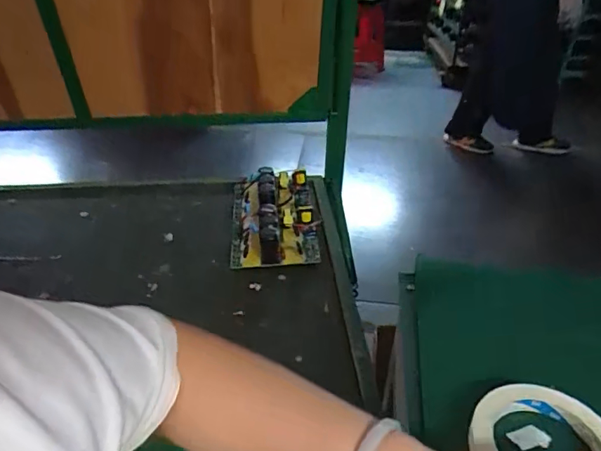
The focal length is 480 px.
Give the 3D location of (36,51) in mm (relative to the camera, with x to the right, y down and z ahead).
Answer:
(-418, -275, 743)

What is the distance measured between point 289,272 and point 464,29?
2.291 m

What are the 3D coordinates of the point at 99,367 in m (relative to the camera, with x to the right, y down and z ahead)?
(-0.115, 0.081, 0.269)

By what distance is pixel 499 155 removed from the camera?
2.404 meters

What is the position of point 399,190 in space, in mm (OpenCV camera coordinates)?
(421, -148, 2084)

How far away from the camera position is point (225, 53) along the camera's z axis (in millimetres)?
957

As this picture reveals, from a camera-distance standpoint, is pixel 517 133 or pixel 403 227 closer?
pixel 403 227

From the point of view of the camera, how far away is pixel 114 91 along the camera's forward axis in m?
0.865

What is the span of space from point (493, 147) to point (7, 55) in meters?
2.103

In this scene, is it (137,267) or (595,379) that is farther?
(137,267)

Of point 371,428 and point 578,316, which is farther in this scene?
point 578,316

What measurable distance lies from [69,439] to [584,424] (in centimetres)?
36.3

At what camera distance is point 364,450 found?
0.322 meters

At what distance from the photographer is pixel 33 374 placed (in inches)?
8.98

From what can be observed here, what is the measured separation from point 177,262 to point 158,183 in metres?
0.227

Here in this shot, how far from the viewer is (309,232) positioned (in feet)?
2.572

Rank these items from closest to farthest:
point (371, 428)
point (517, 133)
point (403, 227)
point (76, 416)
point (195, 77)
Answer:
point (76, 416), point (371, 428), point (195, 77), point (403, 227), point (517, 133)

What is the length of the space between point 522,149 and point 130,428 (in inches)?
94.74

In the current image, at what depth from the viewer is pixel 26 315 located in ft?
0.820

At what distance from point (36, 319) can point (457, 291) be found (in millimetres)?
414

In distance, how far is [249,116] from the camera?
2.827 feet

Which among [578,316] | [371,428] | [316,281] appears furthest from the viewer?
[316,281]

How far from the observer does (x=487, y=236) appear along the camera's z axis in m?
1.788
